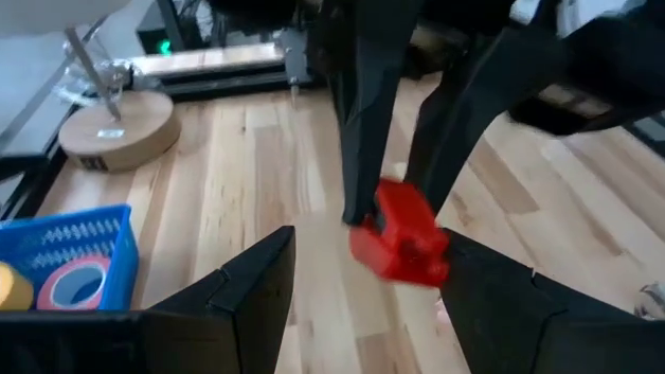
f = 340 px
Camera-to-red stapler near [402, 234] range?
0.10 m.

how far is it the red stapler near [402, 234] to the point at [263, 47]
0.65 m.

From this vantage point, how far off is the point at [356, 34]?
0.11 m.

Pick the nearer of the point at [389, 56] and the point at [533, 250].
The point at [389, 56].

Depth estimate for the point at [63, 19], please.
0.30 m.

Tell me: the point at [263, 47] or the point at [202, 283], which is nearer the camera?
The point at [202, 283].

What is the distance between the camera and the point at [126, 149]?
0.42 m.

